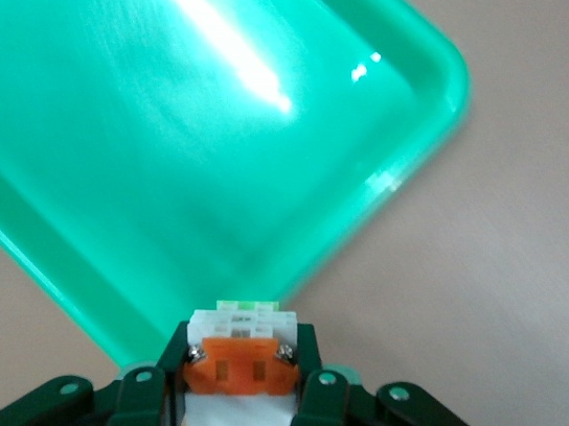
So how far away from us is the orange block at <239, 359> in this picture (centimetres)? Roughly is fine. Its depth is about 12 cm.
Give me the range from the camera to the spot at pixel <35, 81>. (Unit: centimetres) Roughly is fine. It's roughly 25 cm from the lens.
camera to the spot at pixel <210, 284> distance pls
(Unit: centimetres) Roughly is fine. Maybe 25 cm.
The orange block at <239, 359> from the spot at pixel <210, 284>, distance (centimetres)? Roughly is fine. approx 13 cm
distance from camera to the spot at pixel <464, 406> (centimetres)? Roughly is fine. I'd say 24 cm.
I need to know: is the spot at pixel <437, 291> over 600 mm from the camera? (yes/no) No
